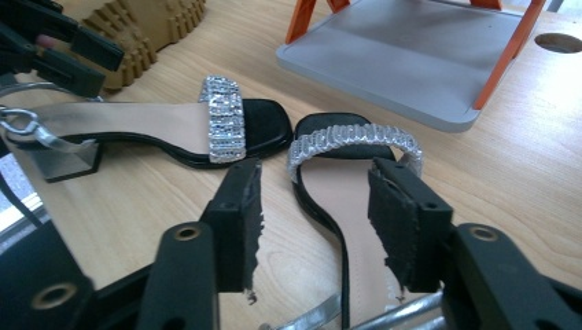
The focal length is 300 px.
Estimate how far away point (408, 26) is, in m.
0.395
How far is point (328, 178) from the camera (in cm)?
23.1
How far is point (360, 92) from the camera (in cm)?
31.4
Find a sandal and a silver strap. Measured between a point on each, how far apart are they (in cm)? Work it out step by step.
Sandal: pixel (338, 143), depth: about 21.4 cm
Silver strap: pixel (221, 92), depth: about 26.8 cm
Offset in the image plane: about 10.8 cm
Depth offset = 26.8 - 21.4 = 5.4 cm
Total distance = sqrt(offset in the image plane^2 + depth offset^2) = sqrt(10.8^2 + 5.4^2) = 12.1 cm
